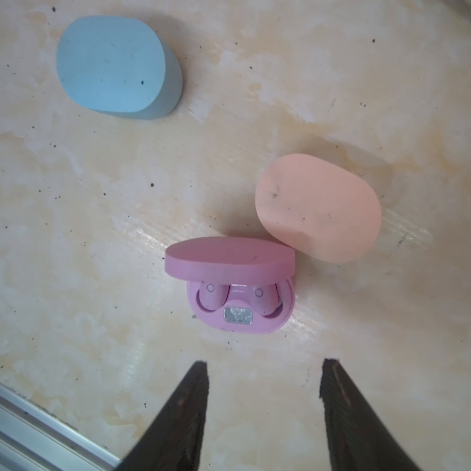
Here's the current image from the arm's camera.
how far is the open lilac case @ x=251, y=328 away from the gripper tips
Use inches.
Estimated at 1.9 in.
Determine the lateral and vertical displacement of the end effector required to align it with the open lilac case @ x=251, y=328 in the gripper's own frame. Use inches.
The in-plane displacement from the gripper axis to the open lilac case @ x=251, y=328 amounts to 0.3 in left and 0.9 in down.
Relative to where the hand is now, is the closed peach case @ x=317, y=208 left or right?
Looks like right.
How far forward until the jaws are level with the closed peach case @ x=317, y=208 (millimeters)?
Still 48 mm.
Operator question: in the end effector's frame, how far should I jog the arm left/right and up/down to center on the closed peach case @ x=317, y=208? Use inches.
The gripper should go 1.0 in right and 1.6 in up.
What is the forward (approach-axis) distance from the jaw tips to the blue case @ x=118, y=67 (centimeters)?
8.3 cm along the approach axis.
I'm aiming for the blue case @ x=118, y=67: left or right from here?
Confirmed: left.
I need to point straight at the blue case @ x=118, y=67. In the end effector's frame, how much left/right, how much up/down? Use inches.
The alignment correction needed for the blue case @ x=118, y=67 in the gripper's own frame is 2.8 in left and 3.8 in up.
